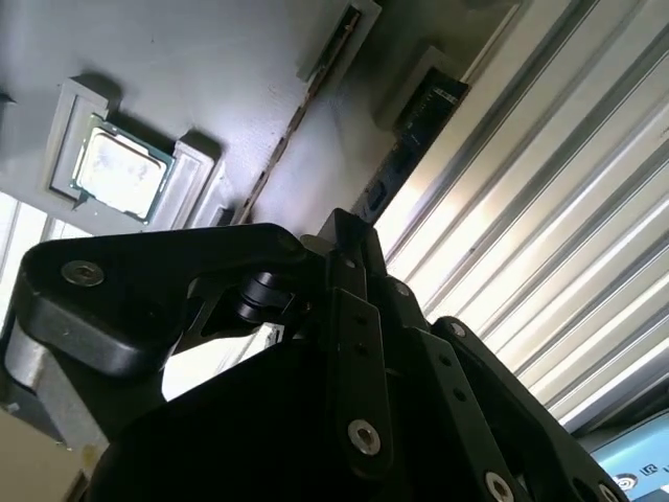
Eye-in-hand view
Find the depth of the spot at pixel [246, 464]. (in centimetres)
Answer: Around 6.1 cm.
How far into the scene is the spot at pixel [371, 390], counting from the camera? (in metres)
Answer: It's about 0.071 m away.
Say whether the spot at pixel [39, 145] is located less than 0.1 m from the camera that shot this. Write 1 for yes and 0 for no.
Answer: 0
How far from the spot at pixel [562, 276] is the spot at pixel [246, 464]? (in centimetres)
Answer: I'd say 21.7 cm.
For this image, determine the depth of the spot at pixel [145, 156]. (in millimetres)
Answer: Roughly 176 mm from the viewpoint.
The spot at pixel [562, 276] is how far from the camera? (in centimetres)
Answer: That's 22.6 cm.
